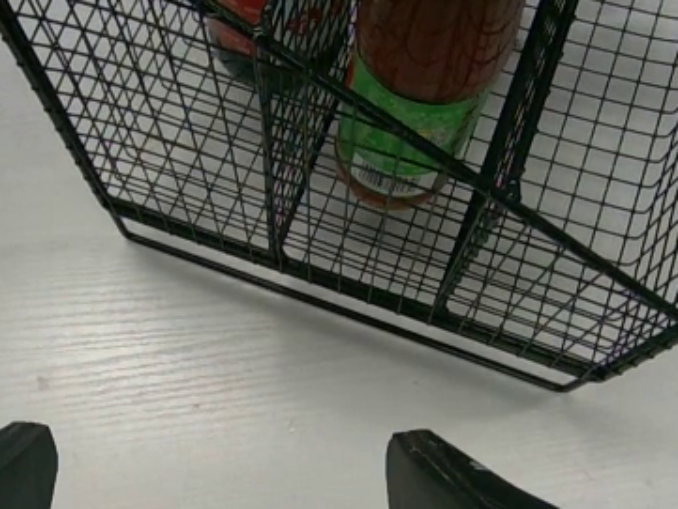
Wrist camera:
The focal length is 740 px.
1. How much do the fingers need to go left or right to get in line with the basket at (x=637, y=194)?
0.193 m to the right
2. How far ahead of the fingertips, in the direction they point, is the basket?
0.201 m
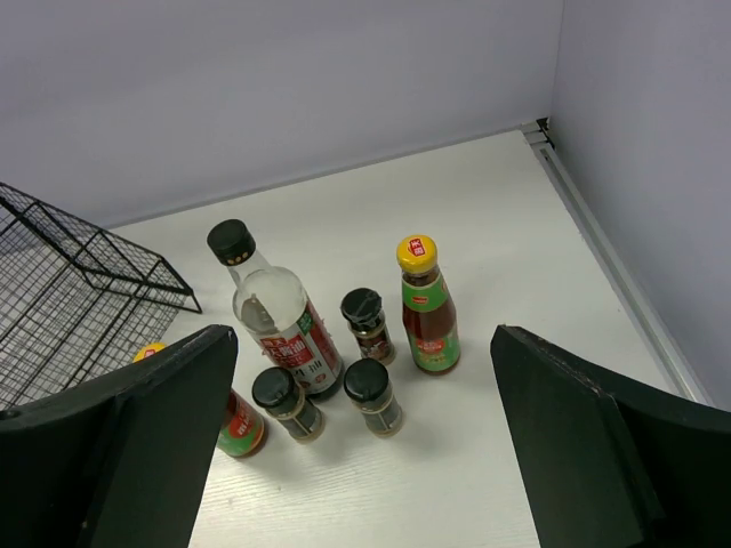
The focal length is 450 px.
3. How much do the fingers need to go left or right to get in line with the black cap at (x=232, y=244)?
0.095 m to the left
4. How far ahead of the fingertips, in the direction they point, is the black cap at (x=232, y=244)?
0.148 m
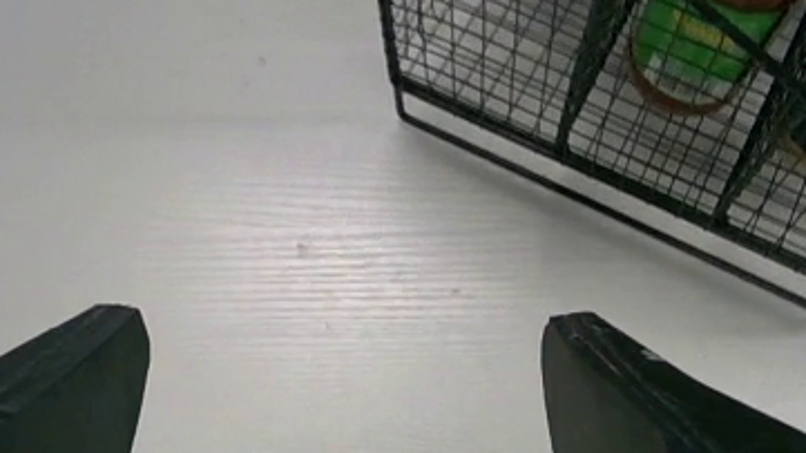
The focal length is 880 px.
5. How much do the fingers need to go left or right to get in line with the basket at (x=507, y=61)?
0.071 m to the right
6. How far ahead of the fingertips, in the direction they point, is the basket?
0.256 m
